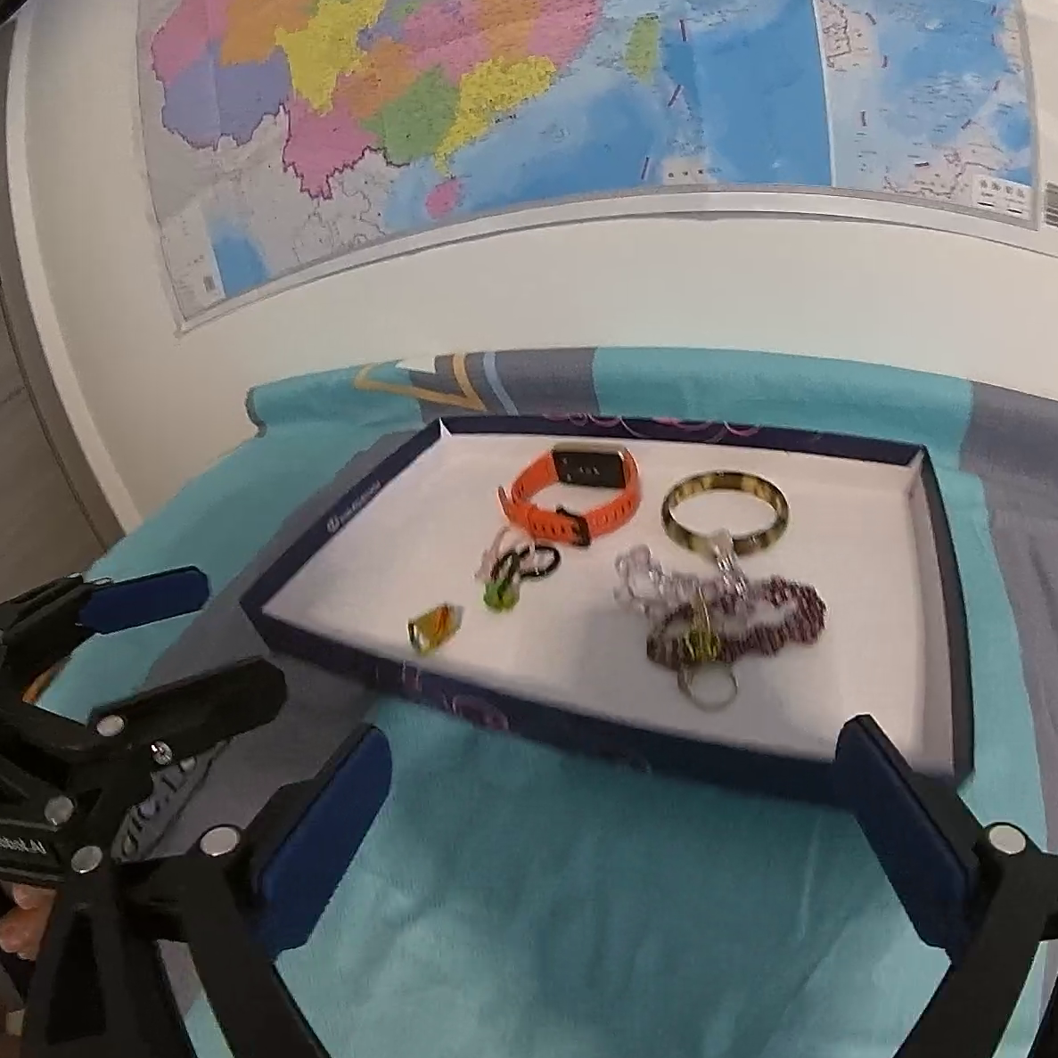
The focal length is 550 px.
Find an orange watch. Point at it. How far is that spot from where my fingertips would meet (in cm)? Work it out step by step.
Where the fingertips would meet: pixel (614, 724), depth ≈ 12.9 cm
Orange watch: pixel (569, 463), depth ≈ 29.3 cm
Forward = object depth − fingertip depth = 29.3 − 12.9 = 16.4 cm
Right of the fingertips ≈ -2.3 cm
Down from the fingertips ≈ -9.6 cm
Distance = √(forward² + right² + down²) = √(16.4² + (-2.3)² + (-9.6)²) = 19.1 cm
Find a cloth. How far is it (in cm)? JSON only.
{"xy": [544, 934], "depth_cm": 13.2}
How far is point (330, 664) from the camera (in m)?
0.212
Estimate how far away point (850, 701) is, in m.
0.178
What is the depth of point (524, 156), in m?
0.293
